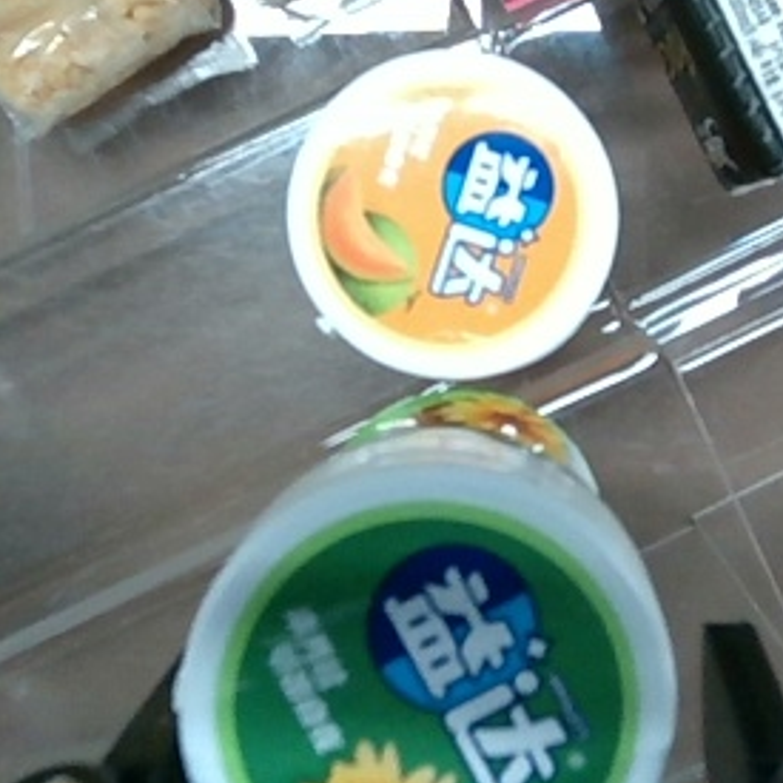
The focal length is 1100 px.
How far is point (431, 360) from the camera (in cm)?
18.0
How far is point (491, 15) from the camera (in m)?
0.341
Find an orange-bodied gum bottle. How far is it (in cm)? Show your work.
Position in the image: (451, 214)
Edges: (286, 212), (619, 212)
Apparent size = 619 - 286 = 333 px
Actual size ≈ 5.4 cm
Depth = focal length × actual size / apparent size = 1100 × 5.4 / 333 = 17.8 cm
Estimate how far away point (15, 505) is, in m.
0.344
